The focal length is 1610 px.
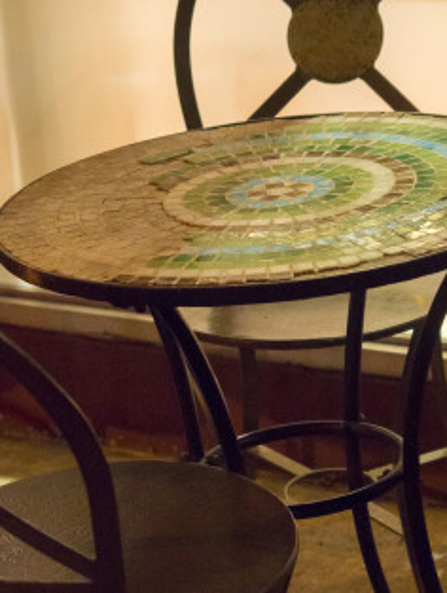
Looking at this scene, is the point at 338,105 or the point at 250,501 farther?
the point at 338,105

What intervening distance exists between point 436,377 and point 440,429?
0.65 ft

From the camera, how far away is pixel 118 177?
2.27 m

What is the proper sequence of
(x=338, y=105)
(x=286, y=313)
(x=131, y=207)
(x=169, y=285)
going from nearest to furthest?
(x=169, y=285) < (x=131, y=207) < (x=286, y=313) < (x=338, y=105)

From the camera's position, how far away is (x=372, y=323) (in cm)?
253

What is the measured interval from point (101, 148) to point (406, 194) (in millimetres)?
1518

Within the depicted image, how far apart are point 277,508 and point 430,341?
38 centimetres

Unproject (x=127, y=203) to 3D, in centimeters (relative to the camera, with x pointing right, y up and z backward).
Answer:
(-13, 12, -214)

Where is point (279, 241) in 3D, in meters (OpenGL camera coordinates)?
(0.07, 0.06, -1.91)

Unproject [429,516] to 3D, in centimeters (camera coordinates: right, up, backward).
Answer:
(39, -42, -305)

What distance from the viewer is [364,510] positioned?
252 cm

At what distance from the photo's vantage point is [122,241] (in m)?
1.97

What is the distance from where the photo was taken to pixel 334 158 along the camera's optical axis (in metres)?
2.23

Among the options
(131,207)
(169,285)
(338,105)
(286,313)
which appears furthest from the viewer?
(338,105)

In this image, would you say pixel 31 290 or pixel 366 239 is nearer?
pixel 366 239

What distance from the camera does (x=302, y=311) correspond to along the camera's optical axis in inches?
104

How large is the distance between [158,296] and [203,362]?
0.38 m

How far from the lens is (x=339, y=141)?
2299 mm

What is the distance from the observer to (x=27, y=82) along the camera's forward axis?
3.52 metres

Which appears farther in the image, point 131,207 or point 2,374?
point 2,374

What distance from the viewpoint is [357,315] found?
2438mm

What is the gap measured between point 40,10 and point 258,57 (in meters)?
0.54

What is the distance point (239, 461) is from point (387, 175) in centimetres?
43
